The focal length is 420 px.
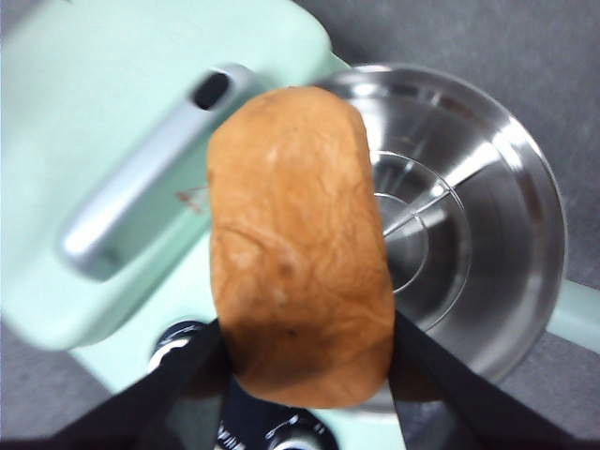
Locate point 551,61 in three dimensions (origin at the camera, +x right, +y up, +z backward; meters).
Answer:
(0.202, 0.135, -0.352)

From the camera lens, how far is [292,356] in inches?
4.01

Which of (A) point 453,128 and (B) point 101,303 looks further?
(B) point 101,303

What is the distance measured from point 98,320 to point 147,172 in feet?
0.317

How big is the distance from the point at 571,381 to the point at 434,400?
0.962ft

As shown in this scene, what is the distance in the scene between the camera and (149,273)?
0.253 meters

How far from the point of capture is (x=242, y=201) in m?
0.105

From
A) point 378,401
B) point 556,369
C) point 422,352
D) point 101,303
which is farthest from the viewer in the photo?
point 556,369

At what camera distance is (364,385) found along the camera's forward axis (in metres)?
0.105

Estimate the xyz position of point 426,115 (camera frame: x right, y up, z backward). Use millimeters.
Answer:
(57, 52, -202)

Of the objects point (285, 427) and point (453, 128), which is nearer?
point (453, 128)

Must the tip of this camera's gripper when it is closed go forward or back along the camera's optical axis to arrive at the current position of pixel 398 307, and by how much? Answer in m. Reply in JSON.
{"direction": "forward", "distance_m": 0.104}

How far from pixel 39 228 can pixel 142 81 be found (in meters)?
0.105

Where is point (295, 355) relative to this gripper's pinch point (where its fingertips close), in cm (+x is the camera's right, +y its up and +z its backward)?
(-0.4, -0.2, 2.1)

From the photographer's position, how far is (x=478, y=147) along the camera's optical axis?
19.8 cm

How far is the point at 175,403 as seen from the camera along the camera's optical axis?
7.8cm

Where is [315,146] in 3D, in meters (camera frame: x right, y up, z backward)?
(0.002, 0.019, -0.106)

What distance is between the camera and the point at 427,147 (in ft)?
0.691

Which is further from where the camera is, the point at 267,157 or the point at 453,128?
the point at 453,128

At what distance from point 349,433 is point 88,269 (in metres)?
0.173

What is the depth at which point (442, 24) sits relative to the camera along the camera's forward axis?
1.184 feet

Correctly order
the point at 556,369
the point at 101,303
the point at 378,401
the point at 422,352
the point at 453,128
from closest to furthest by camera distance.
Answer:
the point at 422,352 < the point at 378,401 < the point at 453,128 < the point at 101,303 < the point at 556,369

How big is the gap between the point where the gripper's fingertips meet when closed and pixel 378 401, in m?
0.074

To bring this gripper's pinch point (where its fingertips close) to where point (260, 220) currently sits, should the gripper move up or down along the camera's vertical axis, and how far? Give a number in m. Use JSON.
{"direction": "up", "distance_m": 0.030}

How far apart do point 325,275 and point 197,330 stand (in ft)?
0.579

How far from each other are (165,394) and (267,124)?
67mm

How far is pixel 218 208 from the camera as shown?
0.107m
